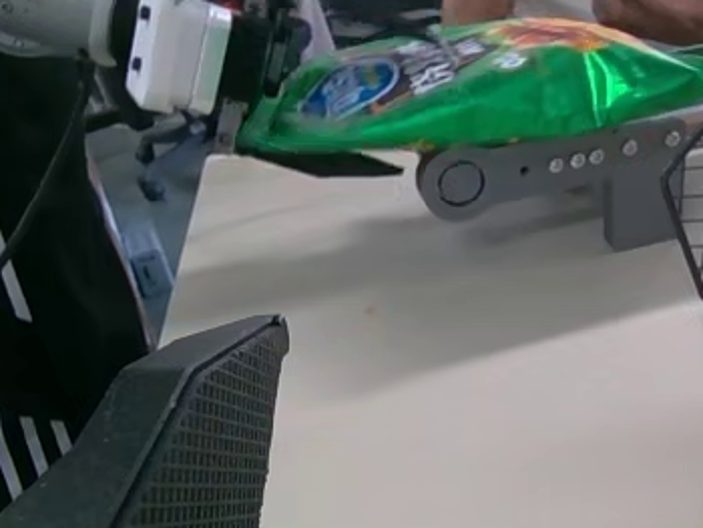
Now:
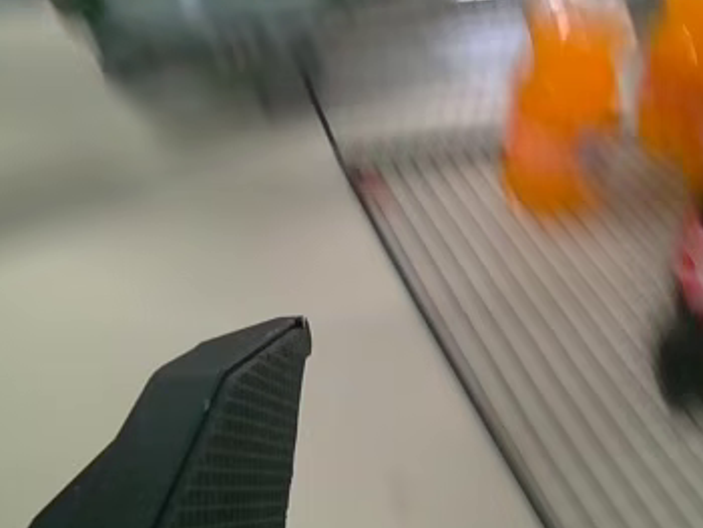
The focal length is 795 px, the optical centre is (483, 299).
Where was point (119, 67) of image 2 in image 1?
[444, 198]
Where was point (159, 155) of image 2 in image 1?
[485, 302]
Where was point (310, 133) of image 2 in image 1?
[671, 270]
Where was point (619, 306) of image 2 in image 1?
out of view
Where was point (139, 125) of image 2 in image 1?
[466, 264]
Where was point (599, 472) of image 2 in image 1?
out of view
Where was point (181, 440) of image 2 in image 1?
on the gripper
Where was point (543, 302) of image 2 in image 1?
out of view
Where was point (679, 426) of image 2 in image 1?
out of view
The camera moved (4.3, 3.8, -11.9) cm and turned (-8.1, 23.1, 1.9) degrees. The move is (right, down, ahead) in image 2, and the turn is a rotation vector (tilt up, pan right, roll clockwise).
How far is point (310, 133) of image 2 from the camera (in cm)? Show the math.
In image 1: (671, 270)
Lens distortion: small
Corrected for the turn = (671, 270) rotated by (8.1, -23.1, -1.9) degrees = (343, 155)
Disparity in x = 343 - 310 = 33 px
Pixels from centre = 343 - 483 = -140 px
Depth = (focal length × move right - pixels from centre × move ahead) / disparity = (795 × 4.3 - (-140) × (-11.9)) / 33 = (3418.5 - 1666) / 33 = 1752.5 / 33 = 53.1 cm
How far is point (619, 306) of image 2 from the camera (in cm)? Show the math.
In image 1: out of view, so can't triangulate
Depth by eye ≈ 42.2 cm
